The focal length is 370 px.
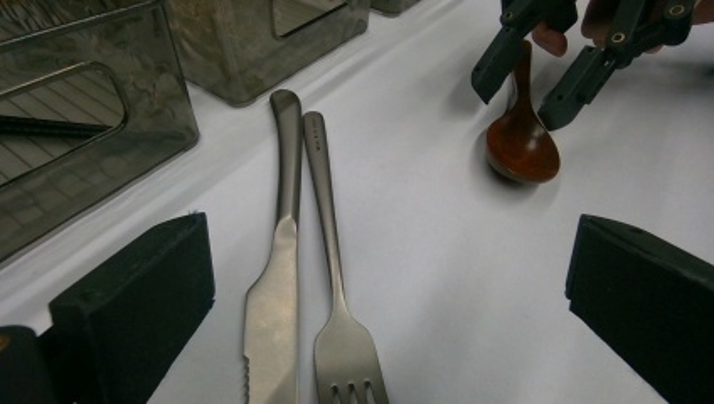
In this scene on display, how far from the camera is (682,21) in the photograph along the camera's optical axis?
162 mm

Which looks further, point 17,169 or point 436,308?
point 17,169

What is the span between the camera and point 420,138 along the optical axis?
0.224 meters

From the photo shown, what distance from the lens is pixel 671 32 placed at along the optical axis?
168 mm

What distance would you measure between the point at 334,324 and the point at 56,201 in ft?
0.430

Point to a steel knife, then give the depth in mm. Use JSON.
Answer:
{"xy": [278, 253], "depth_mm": 164}

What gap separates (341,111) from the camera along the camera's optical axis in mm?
235

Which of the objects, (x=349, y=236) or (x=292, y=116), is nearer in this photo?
(x=349, y=236)

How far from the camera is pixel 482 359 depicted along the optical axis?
0.469 ft

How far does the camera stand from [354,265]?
165 millimetres

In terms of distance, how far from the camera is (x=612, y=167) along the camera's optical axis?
221 mm

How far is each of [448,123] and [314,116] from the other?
3.40 inches

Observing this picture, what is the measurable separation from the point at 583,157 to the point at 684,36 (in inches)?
2.98

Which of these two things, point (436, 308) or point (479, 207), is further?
point (479, 207)

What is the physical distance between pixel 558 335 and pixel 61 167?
0.219 m

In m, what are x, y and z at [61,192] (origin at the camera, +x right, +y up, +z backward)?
(-0.128, 0.004, -0.157)

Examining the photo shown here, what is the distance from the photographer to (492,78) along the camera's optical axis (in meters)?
0.222

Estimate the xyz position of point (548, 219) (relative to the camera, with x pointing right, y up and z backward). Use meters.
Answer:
(0.100, -0.009, -0.191)
